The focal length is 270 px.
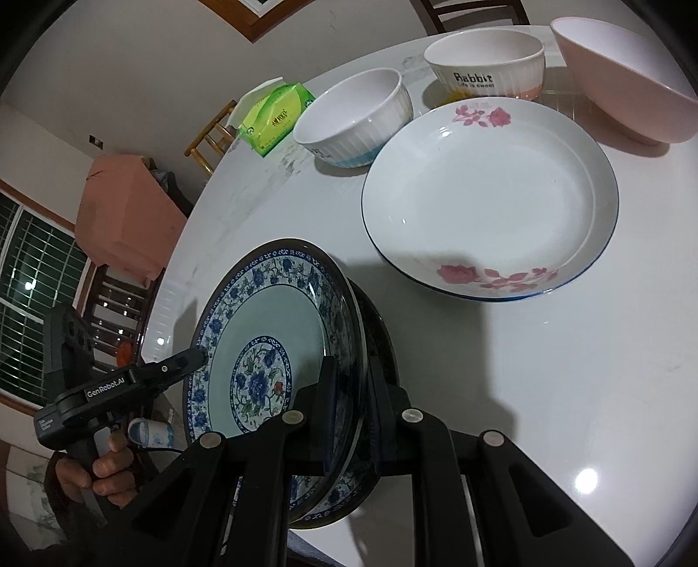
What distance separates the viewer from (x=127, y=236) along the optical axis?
1.475 metres

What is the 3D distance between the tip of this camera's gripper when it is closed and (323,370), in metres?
0.027

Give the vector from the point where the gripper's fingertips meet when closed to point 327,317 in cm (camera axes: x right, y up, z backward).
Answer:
(-1.2, 2.5, -1.8)

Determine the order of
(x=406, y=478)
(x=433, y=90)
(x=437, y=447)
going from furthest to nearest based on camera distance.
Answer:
(x=433, y=90) > (x=406, y=478) > (x=437, y=447)

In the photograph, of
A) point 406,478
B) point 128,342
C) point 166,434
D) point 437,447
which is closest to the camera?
point 437,447

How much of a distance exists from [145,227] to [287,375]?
7.095ft

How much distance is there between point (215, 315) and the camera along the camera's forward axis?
0.220m

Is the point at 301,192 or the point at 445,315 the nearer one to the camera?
the point at 445,315

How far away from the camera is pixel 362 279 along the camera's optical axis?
193 mm

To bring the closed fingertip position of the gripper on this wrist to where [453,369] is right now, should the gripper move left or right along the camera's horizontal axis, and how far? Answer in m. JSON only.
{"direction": "right", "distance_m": 0.058}

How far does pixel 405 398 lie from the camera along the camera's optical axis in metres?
0.089

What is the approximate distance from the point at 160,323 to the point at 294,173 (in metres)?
0.377

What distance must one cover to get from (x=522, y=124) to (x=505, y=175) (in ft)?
0.166

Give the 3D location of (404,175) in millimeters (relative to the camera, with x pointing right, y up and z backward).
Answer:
(43, 92, -187)

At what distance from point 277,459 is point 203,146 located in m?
1.847

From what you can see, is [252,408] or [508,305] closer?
[508,305]

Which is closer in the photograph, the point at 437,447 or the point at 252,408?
the point at 437,447

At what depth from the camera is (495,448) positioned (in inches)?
2.34

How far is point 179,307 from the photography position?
0.382 metres

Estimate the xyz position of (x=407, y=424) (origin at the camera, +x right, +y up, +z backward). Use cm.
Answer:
(1.8, -3.9, -7.3)

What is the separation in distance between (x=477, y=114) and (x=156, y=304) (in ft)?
2.075

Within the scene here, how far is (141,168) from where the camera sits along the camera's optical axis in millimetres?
1425

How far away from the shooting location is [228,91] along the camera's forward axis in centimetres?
100.3

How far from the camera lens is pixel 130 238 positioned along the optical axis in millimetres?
1497

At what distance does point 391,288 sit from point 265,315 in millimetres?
93

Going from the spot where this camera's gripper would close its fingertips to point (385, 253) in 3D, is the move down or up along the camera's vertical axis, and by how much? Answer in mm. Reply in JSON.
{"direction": "up", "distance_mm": 61}

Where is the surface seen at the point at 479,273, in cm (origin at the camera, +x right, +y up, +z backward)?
(7.4, 1.3, -13.8)
